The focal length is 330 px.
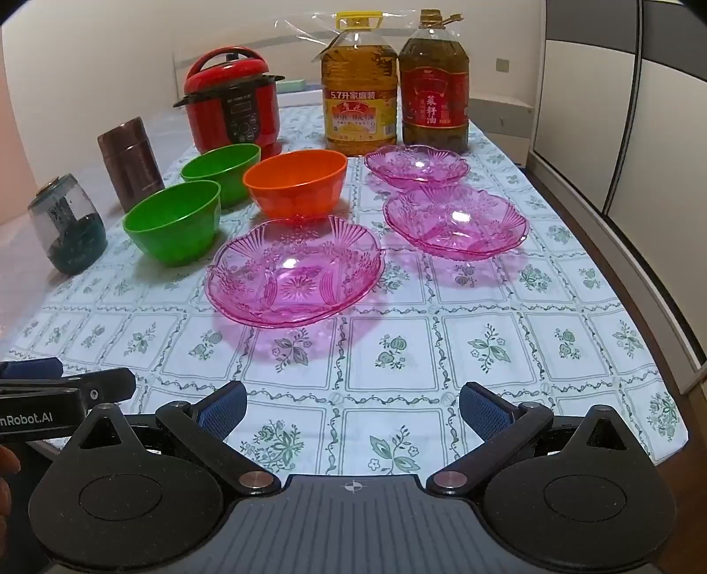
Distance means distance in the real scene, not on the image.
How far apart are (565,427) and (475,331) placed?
227mm

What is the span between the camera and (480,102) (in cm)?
141.3

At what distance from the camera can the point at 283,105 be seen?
46.81 inches

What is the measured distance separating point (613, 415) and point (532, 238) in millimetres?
408

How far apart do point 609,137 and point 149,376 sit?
5.783ft

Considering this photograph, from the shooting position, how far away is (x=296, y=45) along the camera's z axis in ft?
4.78

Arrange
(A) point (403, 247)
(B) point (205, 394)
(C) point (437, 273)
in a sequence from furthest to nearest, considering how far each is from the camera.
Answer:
(A) point (403, 247), (C) point (437, 273), (B) point (205, 394)

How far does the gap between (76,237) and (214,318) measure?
341 mm

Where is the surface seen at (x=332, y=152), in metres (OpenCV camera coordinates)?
(-0.029, -0.230, 0.462)

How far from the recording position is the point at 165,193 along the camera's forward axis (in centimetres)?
43.4

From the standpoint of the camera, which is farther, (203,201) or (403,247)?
(203,201)

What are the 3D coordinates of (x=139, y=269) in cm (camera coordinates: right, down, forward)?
(-30.9, -5.1, 40.9)

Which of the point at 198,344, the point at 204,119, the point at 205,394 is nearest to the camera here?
the point at 205,394

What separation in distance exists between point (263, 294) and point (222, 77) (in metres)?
0.53

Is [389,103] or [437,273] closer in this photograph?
[437,273]

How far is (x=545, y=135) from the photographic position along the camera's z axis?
158.6 cm

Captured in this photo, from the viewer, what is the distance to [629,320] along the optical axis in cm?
27.7

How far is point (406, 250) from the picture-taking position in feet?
1.28

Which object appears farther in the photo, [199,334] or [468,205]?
[468,205]

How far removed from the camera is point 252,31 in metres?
1.38

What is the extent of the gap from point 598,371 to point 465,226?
0.861 feet

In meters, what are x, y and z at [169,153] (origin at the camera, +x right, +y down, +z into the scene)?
(-0.573, -0.476, 0.844)

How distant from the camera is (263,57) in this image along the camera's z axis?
1505 millimetres
